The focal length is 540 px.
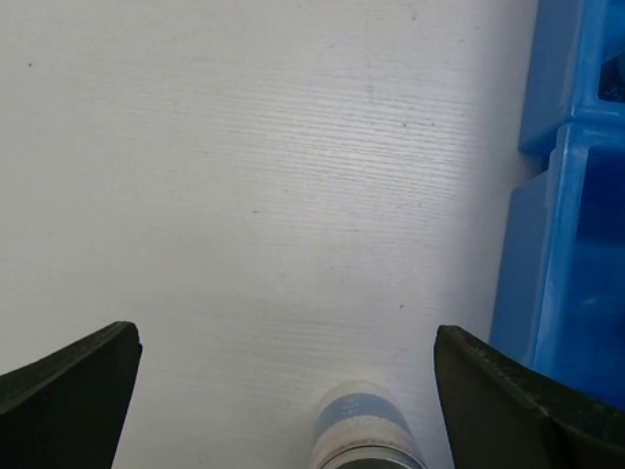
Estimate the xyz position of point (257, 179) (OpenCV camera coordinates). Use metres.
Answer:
(-0.037, -0.037, 0.369)

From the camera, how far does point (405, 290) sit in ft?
1.18

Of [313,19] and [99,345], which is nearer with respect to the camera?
[99,345]

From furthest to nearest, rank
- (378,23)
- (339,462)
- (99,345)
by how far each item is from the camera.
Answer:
(378,23)
(339,462)
(99,345)

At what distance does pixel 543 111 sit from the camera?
30.5 cm

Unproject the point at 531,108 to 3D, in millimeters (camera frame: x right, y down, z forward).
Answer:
(134, -77, 337)

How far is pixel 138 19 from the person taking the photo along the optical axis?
1.254ft

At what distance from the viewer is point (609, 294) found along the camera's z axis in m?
0.35

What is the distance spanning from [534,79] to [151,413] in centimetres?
33.2

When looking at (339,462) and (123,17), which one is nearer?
(339,462)

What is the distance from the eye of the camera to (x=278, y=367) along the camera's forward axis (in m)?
0.36

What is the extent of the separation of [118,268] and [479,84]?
0.28 m

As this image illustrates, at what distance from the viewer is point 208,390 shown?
35.9 cm

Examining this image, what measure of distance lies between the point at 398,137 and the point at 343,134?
0.120 ft

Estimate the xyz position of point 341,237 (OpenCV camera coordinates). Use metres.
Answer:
(0.019, 0.002, 0.364)

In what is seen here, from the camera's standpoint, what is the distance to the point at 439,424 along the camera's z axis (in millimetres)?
351

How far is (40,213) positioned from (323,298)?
0.681 ft

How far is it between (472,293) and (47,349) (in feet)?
0.97

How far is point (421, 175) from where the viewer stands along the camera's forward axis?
1.197 ft

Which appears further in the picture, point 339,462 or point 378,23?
point 378,23

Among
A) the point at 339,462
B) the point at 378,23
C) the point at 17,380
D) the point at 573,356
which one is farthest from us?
the point at 378,23

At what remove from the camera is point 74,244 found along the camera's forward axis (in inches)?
14.63

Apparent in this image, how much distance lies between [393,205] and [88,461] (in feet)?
0.92
